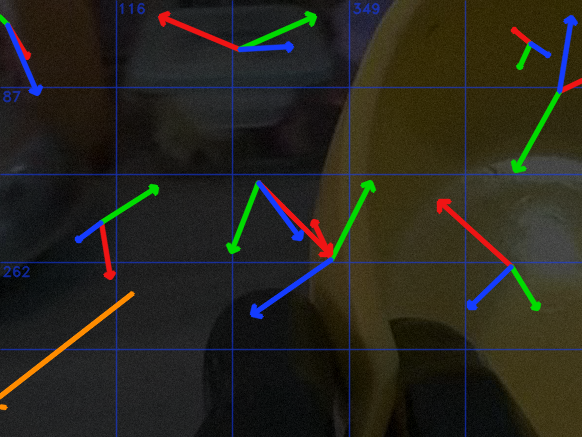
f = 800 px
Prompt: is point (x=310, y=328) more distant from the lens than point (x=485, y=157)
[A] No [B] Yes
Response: A

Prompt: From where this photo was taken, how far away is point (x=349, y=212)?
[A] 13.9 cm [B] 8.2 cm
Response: B

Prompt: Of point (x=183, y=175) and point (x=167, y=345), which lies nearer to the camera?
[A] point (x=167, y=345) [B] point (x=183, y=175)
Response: A

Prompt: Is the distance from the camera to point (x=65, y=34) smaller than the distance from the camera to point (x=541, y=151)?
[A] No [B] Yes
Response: A

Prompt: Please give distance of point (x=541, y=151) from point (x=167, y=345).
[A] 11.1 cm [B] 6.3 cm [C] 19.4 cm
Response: C

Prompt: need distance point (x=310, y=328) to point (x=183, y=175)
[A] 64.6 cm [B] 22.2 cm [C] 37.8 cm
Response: C

